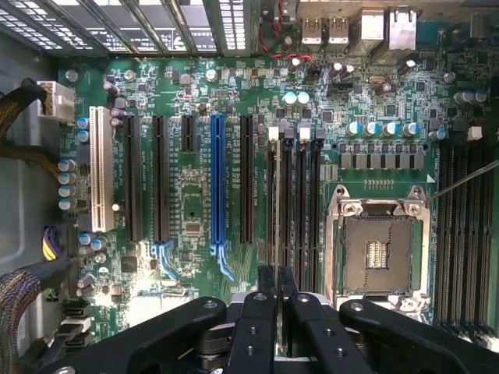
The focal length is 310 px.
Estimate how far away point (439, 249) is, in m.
0.222
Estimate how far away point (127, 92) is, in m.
0.216
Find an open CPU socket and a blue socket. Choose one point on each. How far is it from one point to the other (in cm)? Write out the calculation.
Open CPU socket: at (378, 248), depth ≈ 22.3 cm
Blue socket: at (217, 179), depth ≈ 21.3 cm
Difference in the image plane ≈ 12.6 cm
Depth difference = 22.3 − 21.3 = 1.0 cm
Straight-line distance = √(difference in the image plane² + depth difference²) = √(12.6² + 1.0²) = 12.6 cm
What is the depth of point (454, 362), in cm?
7.4
